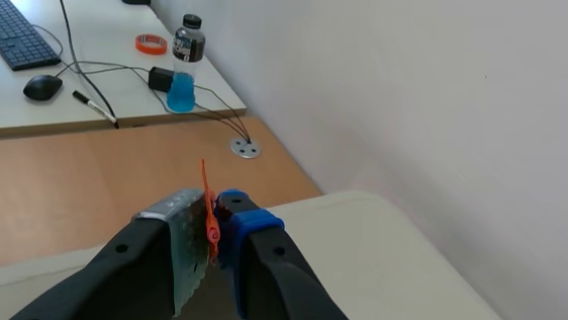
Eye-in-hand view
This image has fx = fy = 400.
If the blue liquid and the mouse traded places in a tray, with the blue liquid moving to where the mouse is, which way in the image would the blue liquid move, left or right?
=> left
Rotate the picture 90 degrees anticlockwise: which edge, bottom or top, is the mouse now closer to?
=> bottom
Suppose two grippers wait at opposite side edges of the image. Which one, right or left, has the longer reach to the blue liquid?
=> right
